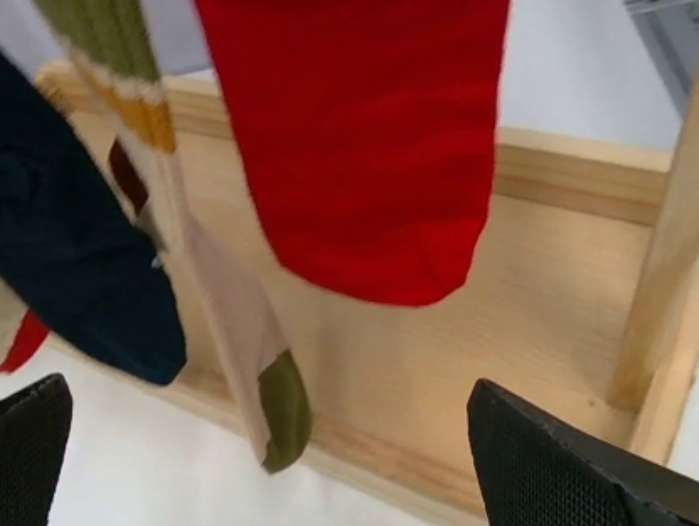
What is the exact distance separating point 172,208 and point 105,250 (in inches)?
2.10

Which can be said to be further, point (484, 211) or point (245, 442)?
point (245, 442)

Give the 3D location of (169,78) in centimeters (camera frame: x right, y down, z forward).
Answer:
(-14.8, -15.1, 54.0)

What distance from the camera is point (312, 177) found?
200 mm

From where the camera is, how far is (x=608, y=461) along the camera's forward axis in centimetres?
9.9

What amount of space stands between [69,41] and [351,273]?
4.53 inches

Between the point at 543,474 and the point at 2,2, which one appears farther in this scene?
the point at 2,2

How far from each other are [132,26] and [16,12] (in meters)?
0.553

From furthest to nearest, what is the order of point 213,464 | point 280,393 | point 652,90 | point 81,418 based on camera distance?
1. point 652,90
2. point 81,418
3. point 213,464
4. point 280,393

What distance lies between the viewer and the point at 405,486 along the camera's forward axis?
307 mm

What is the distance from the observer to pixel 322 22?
159 millimetres

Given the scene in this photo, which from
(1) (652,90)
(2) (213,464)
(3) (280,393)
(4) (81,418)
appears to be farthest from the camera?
(1) (652,90)

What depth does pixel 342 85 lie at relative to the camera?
0.569 feet

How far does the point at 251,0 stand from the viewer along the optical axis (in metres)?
0.153

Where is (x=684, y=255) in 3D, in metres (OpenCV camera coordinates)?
(0.117, -0.002, 0.246)

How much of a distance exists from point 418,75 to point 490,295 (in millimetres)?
251

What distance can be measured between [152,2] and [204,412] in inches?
16.00

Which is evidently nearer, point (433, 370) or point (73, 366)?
point (433, 370)

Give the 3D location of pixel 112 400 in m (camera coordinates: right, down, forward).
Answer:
(-0.157, 0.090, 0.417)

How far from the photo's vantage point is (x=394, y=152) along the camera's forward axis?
192 mm

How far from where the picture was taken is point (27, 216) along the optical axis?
207mm

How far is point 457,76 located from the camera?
0.177 m

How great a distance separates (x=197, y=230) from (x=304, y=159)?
0.174 ft
